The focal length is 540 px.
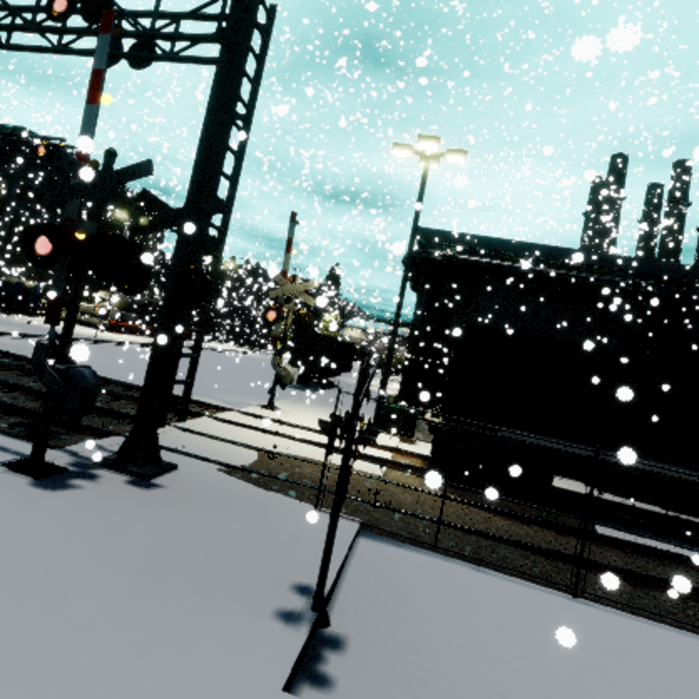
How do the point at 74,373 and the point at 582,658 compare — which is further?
the point at 74,373

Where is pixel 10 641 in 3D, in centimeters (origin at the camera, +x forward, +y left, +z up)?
(423, 269, -228)

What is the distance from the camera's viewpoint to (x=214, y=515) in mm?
7991

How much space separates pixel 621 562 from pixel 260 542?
23.3ft

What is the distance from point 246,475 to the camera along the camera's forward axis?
408 inches

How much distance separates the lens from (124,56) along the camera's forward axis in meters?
10.1

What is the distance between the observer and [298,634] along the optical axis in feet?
17.9

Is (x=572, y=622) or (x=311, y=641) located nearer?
(x=311, y=641)

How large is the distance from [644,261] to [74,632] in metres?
31.6

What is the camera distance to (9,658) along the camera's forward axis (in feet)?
13.3

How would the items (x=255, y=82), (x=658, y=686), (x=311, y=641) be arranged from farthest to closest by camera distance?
(x=255, y=82) → (x=658, y=686) → (x=311, y=641)

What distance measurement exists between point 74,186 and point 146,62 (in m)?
4.39

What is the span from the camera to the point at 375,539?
9.27 meters

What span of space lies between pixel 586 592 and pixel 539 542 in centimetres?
202

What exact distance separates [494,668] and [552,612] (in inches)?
79.3

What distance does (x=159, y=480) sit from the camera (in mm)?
8972

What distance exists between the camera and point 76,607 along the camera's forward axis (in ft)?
16.0

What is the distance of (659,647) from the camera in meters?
7.81

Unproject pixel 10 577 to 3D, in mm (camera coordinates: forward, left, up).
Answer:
(5067, 3255, -2159)

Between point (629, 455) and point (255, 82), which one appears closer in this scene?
point (629, 455)

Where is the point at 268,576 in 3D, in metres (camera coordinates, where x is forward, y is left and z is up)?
(6.54, 1.00, -2.62)

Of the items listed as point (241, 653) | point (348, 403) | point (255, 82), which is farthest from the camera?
point (348, 403)

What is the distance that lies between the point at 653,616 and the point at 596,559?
1895 mm
